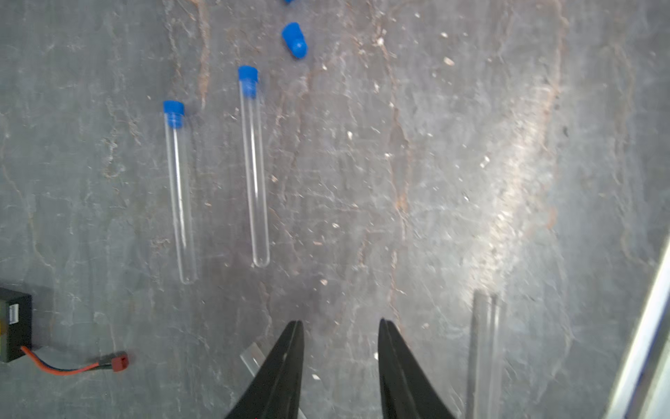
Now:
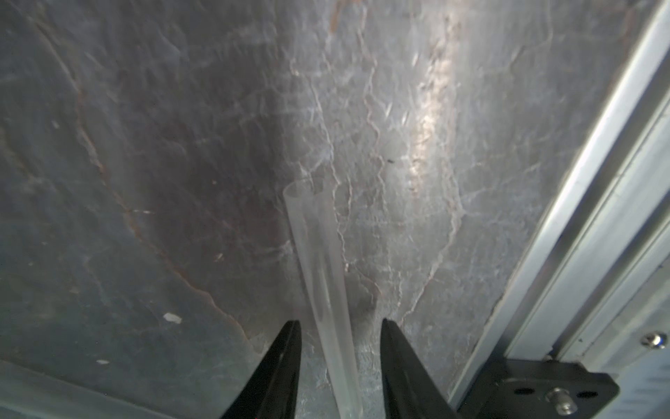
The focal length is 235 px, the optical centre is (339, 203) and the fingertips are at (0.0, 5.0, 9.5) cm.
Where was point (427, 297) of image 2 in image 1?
[549, 393]
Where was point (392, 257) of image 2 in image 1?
[527, 355]
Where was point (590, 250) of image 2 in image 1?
out of view
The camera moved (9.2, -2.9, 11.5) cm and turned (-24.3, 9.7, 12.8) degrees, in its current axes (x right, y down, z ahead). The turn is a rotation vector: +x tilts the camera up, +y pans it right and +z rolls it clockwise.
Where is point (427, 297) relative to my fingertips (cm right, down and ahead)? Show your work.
Same point in image 1: (549, 393)
Lens distortion: small, but non-square pixels can throw off triangulation
Estimated depth ≈ 10.5 cm
Right of the camera ≈ 4.0 cm
Down from the camera ≈ 4.0 cm
Offset = (right, down, depth) - fingertips = (4.0, 4.0, 10.5) - (0.0, 5.0, 9.5) = (4.0, -1.0, 1.0) cm
Would closing now pinch that exact spot? maybe
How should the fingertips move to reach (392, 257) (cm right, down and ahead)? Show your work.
Same point in image 1: (527, 355)
Lens distortion: small
With the camera's turn undone = (527, 355) rotated by (24.3, -9.7, -12.8) degrees = (465, 201)
Parallax in x = 465 - 392 = 73 px
Pixels from centre = 465 - 339 = 126 px
Depth = (focal length × move right - pixels from centre × move ahead) / parallax = (235 × 9.2 - 126 × 11.5) / 73 = (2162 - 1449) / 73 = 713 / 73 = 9.8 cm
Right of the camera = (x - centre x) × depth / focal length = (392 - 339) × 9.8 / 235 = 2.2 cm
Down from the camera = (y - centre y) × depth / focal length = (257 - 203) × 9.8 / 235 = 2.3 cm
Offset = (right, down, depth) - fingertips = (2.2, 2.3, 9.8) - (0.0, 5.0, 9.5) = (2.2, -2.7, 0.3) cm
Would closing now pinch that exact spot? no
